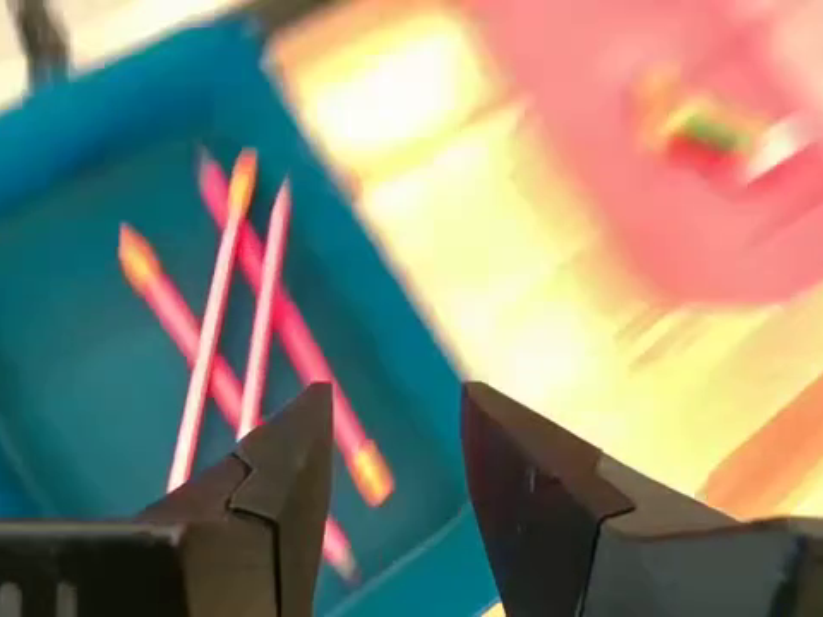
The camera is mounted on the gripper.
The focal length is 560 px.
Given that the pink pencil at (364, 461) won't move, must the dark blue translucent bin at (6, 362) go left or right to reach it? right
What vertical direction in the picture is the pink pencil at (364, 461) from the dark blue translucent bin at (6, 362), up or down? down
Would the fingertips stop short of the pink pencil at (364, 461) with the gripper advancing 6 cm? yes
